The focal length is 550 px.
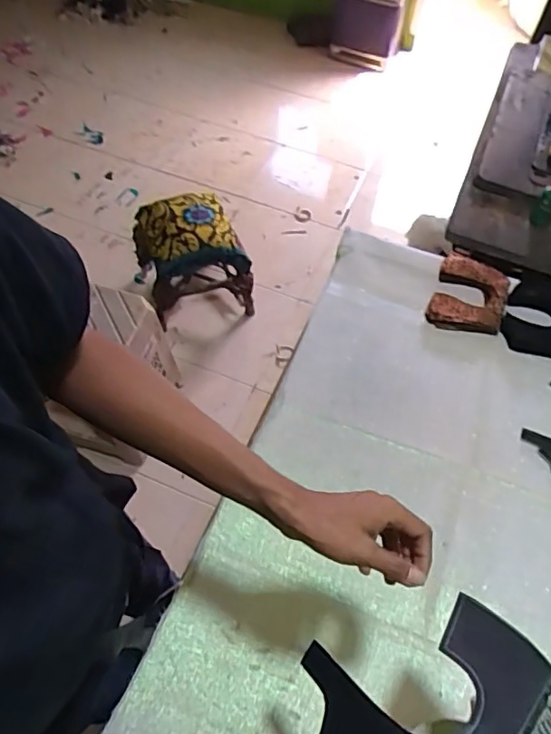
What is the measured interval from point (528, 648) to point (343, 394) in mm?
512

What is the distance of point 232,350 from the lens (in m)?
1.852

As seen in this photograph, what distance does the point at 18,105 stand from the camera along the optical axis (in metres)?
2.230

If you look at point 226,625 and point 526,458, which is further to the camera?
point 526,458

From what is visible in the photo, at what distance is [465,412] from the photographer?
0.914 metres

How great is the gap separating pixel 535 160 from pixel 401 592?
104.4cm

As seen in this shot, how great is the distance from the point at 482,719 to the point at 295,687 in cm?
30.9

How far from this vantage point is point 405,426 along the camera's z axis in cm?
89.5

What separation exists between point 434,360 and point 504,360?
0.123 meters

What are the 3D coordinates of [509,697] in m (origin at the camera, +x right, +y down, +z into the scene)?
(0.185, 0.261, 0.434)

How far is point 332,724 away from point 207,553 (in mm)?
349

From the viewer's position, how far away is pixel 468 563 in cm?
77.9

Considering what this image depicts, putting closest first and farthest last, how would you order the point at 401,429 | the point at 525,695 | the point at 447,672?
1. the point at 525,695
2. the point at 447,672
3. the point at 401,429

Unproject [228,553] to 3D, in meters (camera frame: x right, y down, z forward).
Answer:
(-0.065, 0.261, 0.769)

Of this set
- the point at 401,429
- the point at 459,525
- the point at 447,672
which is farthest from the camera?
the point at 401,429

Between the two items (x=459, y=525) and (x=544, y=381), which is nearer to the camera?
(x=459, y=525)

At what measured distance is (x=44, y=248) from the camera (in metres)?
0.375

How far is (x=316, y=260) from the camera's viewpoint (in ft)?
6.811

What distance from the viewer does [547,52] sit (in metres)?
1.527

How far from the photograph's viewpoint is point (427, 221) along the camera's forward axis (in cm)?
205.5

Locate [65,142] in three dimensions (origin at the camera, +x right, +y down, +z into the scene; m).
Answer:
(-0.831, -0.889, 2.178)

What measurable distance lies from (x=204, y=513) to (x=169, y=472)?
17.4cm

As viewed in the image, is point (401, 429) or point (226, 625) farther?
point (401, 429)
